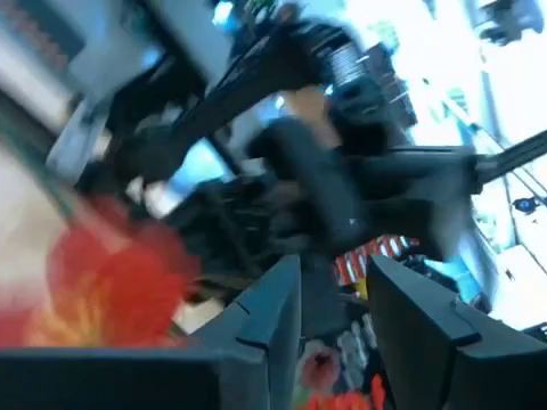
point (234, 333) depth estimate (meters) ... 0.062
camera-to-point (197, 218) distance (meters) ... 0.213
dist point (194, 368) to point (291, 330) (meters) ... 0.048
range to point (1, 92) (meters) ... 0.499
